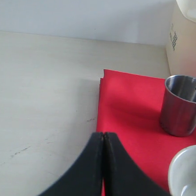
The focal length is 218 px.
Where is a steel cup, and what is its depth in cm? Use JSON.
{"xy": [186, 104], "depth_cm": 31.3}
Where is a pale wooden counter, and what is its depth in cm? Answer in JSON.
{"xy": [28, 82], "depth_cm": 46.9}
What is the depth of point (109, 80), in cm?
43.6
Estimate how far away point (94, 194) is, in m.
0.064
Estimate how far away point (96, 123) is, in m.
0.386
